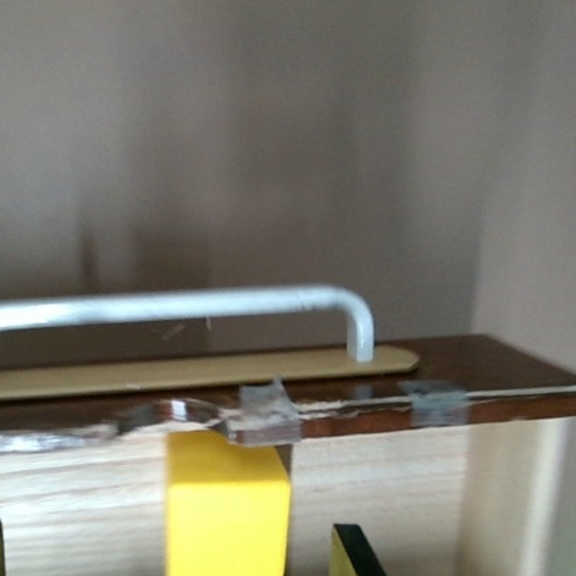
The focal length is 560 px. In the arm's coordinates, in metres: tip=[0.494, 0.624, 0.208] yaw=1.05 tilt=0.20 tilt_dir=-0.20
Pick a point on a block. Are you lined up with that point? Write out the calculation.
Block: pixel (226, 513)
Where the gripper would land: (171, 452)
Offset right in the image ≈ 0.020 m
Offset up in the image ≈ -0.019 m
Image right, in the arm's axes = (cos(yaw), sin(yaw)) = (cos(1.05), sin(1.05)) = (0.498, 0.867)
Image up, in the arm's axes = (-sin(yaw), cos(yaw)) = (-0.867, 0.498)
Move = offset right × image right + offset up × image up = 0.020 × (0.498, 0.867) + (-0.019) × (-0.867, 0.498) = (0.026, 0.008) m
Goal = tip + move = (0.494, 0.624) + (0.026, 0.008) = (0.520, 0.632) m
Distance to move = √(0.026² + 0.008²) = 0.027 m
Lined up (within 0.02 m)? 0.027 ≥ 0.02, so no
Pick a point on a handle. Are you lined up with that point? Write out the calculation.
Handle: pixel (156, 307)
Where the gripper would land: (171, 452)
Offset right in the image ≈ -0.003 m
Offset up in the image ≈ 0.059 m
Image right, in the arm's axes = (cos(yaw), sin(yaw)) = (cos(1.05), sin(1.05)) = (0.498, 0.867)
Image up, in the arm's axes = (-sin(yaw), cos(yaw)) = (-0.867, 0.498)
Move = offset right × image right + offset up × image up = -0.003 × (0.498, 0.867) + 0.059 × (-0.867, 0.498) = (-0.053, 0.027) m
Goal = tip + move = (0.494, 0.624) + (-0.053, 0.027) = (0.441, 0.651) m
Distance to move = √((-0.053)² + 0.027²) = 0.059 m
Lined up (within 0.02 m)? 0.059 ≥ 0.02, so no
